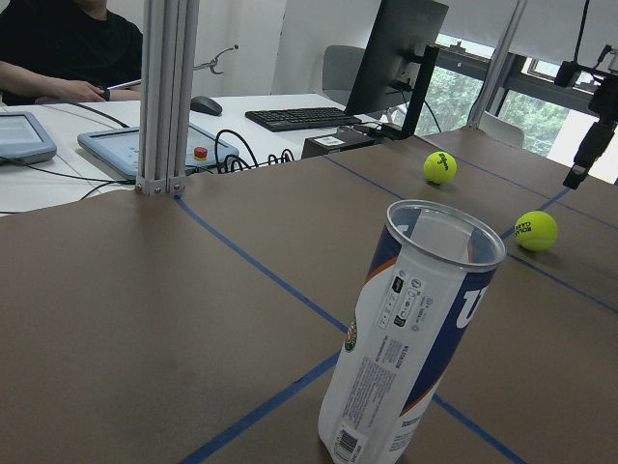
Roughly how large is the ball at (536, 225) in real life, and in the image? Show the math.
Real span ≈ 7.0 cm
Edges: (536, 211), (536, 250)
Span in the image = 250 − 211 = 39 px
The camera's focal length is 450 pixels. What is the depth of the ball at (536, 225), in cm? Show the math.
Distance from the camera = focal length × real span ÷ span in the image = 450 × 7.0 ÷ 39 = 80.8 cm
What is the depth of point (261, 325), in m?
0.482
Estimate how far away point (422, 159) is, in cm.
110.9
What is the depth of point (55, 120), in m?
1.087
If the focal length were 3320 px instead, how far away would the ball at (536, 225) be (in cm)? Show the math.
Distance from the camera = focal length × real span ÷ span in the image = 3320 × 7.0 ÷ 39 = 595.9 cm
